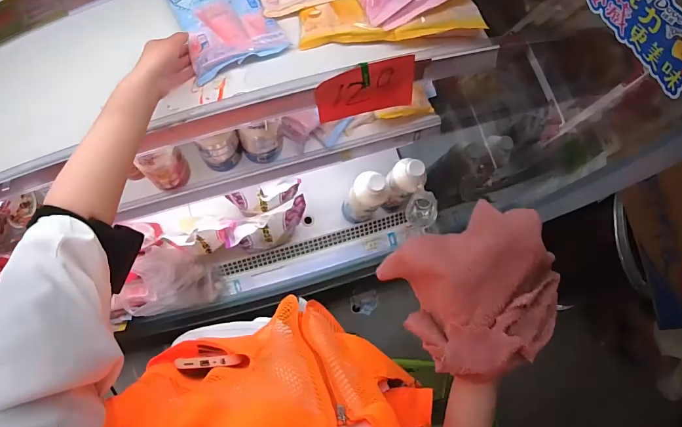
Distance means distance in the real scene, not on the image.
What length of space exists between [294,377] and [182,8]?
1.677 feet

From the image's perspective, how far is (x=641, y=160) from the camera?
1.428 ft

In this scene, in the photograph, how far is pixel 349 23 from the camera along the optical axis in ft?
1.737

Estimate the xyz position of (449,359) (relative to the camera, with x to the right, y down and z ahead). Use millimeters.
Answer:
(103, 139, 355)

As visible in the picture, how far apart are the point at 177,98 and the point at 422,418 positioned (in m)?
0.535

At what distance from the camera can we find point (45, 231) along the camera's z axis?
254 millimetres

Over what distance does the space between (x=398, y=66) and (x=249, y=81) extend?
20.9 cm

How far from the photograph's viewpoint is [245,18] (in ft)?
1.668

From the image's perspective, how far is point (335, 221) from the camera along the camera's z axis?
1.076m

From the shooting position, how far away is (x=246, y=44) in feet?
1.634

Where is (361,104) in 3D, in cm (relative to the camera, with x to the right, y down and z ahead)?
(3.1, -15.8, 57.4)

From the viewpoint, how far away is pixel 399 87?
1.862ft

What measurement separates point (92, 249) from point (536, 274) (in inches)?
15.95

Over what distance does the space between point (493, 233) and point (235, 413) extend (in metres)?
0.273

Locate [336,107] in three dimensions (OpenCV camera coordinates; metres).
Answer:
(-0.006, -0.151, 0.564)

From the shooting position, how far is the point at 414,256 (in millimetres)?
383

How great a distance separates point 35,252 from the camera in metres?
0.236
